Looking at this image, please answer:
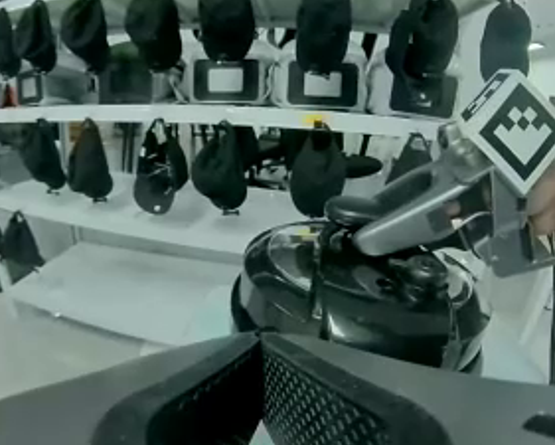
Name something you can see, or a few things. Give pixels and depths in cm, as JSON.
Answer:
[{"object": "cooker", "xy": [366, 311], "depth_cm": 21.7}]

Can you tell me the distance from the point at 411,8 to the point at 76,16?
92.9 centimetres

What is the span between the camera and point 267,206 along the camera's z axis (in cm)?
115.9

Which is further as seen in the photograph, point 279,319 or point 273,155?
point 273,155

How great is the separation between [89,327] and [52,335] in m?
0.187

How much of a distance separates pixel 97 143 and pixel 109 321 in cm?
75.7

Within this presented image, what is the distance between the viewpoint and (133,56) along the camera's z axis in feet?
2.855

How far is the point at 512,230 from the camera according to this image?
0.673 ft

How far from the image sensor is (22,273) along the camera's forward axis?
126.4 cm

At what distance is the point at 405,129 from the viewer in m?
0.754

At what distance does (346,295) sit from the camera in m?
0.227

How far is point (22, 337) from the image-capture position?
1127 millimetres

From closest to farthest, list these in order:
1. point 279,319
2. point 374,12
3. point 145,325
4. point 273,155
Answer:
point 279,319 < point 374,12 < point 145,325 < point 273,155

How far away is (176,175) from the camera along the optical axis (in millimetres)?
837

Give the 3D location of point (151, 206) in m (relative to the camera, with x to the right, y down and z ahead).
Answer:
(-0.382, -0.043, 0.858)

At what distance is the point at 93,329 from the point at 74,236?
72.0 centimetres

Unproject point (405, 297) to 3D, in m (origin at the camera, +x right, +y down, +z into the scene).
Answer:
(0.100, 0.060, 0.227)

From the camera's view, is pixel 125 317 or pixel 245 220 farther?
pixel 125 317
